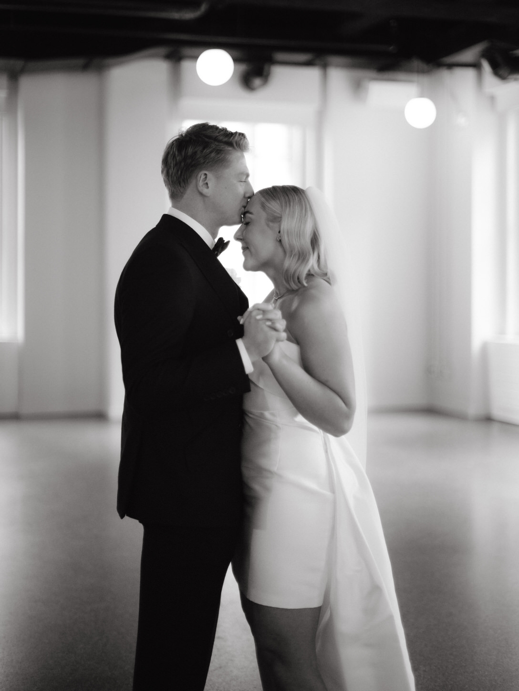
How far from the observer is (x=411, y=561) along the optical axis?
12.7 ft

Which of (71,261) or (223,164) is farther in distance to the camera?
(71,261)

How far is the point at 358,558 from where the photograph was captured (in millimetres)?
1945

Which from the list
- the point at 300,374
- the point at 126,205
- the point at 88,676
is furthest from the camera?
the point at 126,205

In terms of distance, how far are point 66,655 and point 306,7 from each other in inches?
205

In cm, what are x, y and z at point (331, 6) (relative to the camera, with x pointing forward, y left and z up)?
(602, -57, 269)

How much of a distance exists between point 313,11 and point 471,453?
4.72 metres

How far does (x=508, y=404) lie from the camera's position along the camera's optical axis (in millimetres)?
8250

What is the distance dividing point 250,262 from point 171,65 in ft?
22.7

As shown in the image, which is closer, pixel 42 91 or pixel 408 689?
pixel 408 689

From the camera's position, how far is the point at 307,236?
1.97 meters

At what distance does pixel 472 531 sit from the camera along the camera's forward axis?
4.37 m

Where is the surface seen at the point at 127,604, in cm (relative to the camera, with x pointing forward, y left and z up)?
(330, 57, -113)

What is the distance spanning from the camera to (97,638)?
9.73 ft

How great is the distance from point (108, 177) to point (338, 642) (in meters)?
7.00

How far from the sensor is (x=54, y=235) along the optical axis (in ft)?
27.6

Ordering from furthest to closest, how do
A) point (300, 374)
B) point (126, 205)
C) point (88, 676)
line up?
point (126, 205) → point (88, 676) → point (300, 374)

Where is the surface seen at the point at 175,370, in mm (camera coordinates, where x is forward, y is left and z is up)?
(1647, 183, -55)

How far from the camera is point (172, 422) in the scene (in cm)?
177

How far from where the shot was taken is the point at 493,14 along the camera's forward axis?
6.23 meters

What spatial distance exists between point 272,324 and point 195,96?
7151 mm

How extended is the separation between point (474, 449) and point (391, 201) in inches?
141

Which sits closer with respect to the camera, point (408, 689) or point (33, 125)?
point (408, 689)
